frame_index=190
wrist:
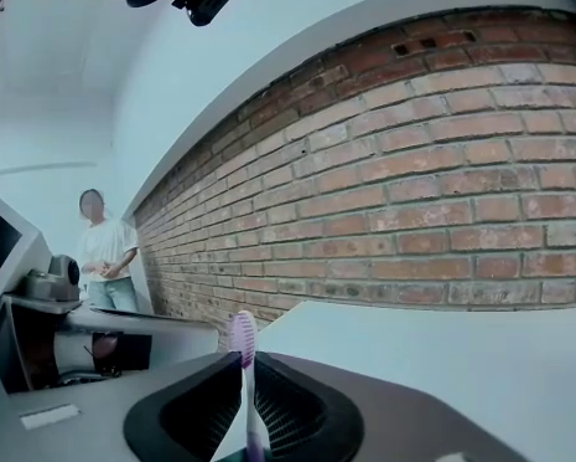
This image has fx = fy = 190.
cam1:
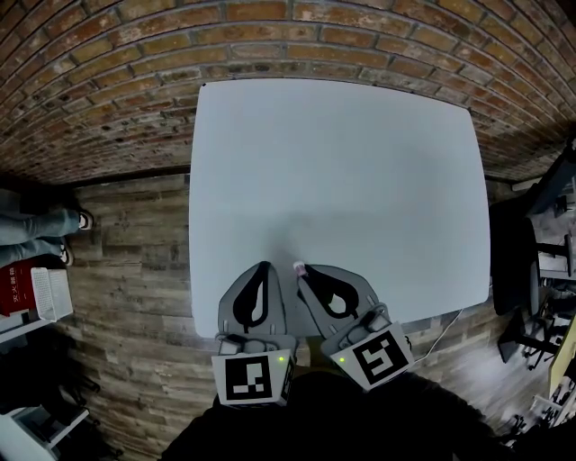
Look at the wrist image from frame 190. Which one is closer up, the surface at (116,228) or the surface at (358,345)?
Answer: The surface at (358,345)
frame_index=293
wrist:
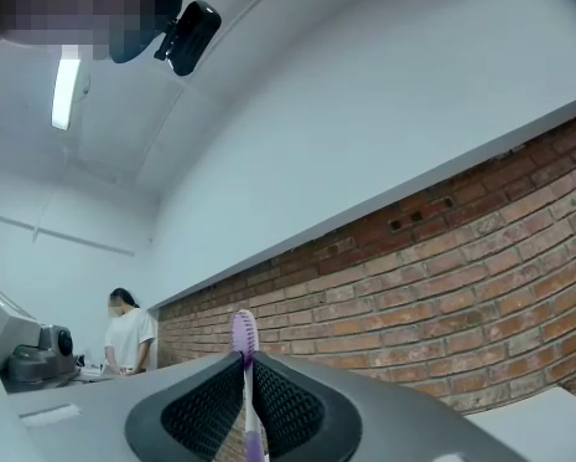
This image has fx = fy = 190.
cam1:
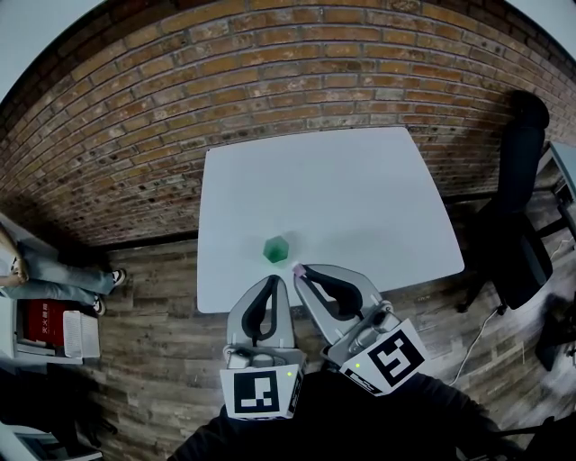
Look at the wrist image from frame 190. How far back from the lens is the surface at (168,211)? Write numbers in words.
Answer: Forty inches
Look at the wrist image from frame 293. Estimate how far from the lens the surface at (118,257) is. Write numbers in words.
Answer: Sixty-one inches
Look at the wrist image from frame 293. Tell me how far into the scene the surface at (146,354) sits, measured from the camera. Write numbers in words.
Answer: Thirty-eight inches
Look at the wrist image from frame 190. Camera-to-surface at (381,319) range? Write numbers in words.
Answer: Fifteen inches
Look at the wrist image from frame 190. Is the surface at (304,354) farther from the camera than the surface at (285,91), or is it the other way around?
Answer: The surface at (285,91)
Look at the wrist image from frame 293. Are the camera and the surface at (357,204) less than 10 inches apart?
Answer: No
